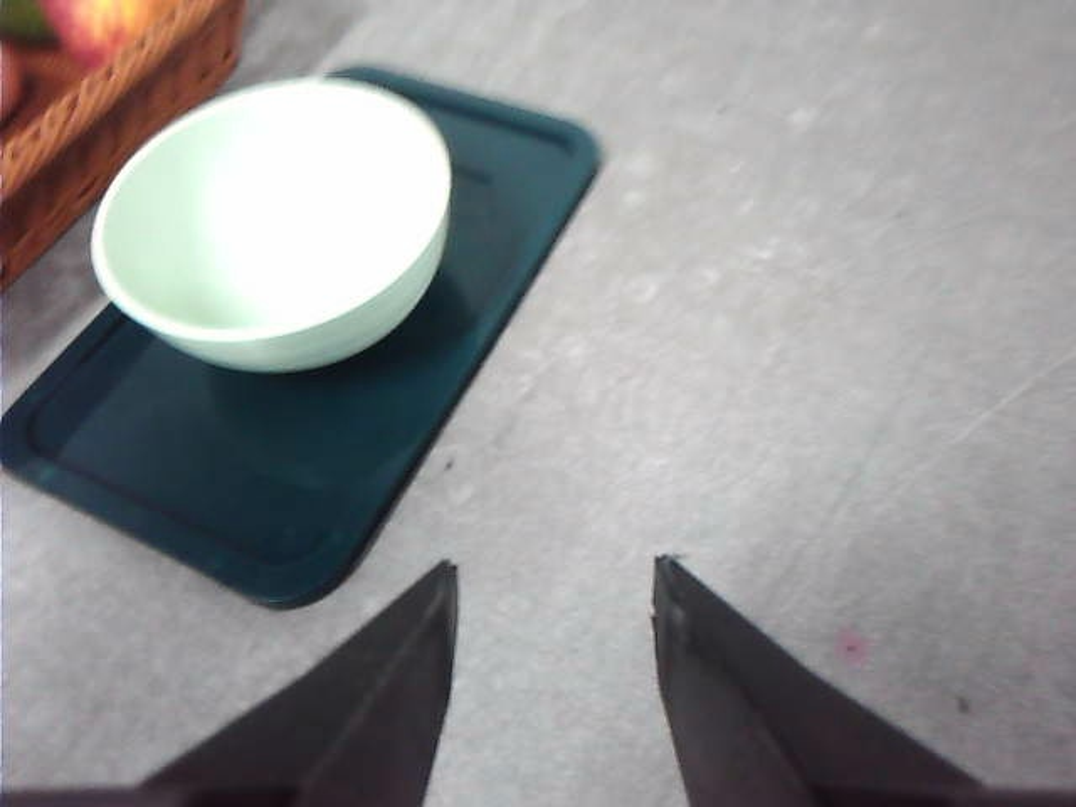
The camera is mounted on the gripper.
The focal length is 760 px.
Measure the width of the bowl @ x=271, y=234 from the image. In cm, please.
13.1 centimetres

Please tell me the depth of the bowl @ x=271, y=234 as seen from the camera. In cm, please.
34.0 centimetres

